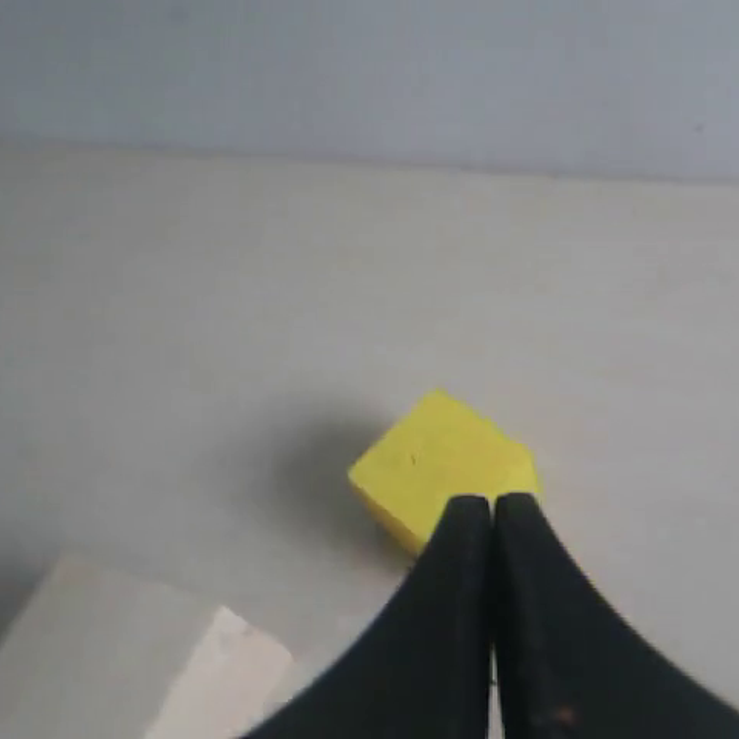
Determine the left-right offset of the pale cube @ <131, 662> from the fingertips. 12.6 cm left, approximately.
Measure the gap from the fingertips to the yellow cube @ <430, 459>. About 21.8 cm.
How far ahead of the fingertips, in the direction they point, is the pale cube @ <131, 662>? It's 11.8 cm.
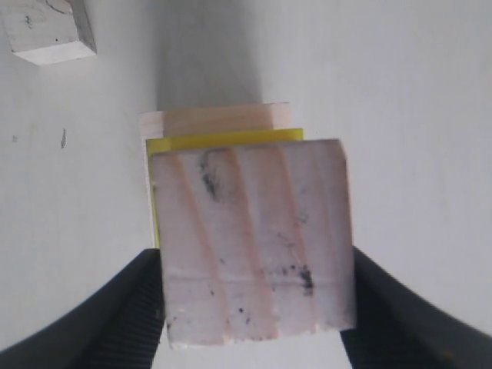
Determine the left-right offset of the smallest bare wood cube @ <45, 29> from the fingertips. 12.5 cm left, approximately.
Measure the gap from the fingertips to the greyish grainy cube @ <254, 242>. About 2.3 cm.
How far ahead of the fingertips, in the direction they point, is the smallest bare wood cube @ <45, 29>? It's 15.8 cm.
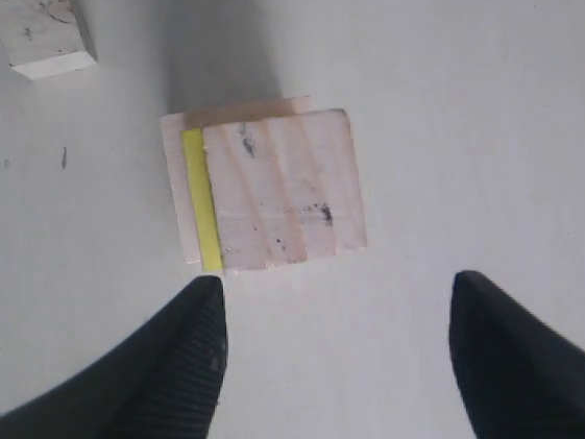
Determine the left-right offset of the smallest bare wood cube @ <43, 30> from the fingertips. 17.0 cm left, approximately.
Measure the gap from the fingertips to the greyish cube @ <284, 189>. About 6.6 cm.
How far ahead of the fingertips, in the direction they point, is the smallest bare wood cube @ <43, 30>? It's 21.7 cm.
